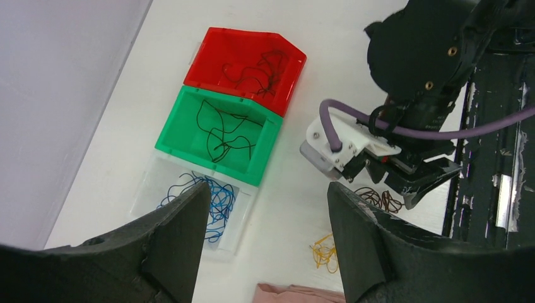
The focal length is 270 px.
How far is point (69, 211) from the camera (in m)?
0.57
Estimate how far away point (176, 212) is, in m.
0.10
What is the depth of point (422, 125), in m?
0.23
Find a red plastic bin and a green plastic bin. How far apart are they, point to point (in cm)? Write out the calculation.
Red plastic bin: at (248, 64), depth ≈ 53.6 cm
Green plastic bin: at (209, 113), depth ≈ 52.0 cm
Difference in the image plane ≈ 12.2 cm
Depth difference = 53.6 - 52.0 = 1.6 cm
Distance = √(difference in the image plane² + depth difference²) = √(12.2² + 1.6²) = 12.3 cm
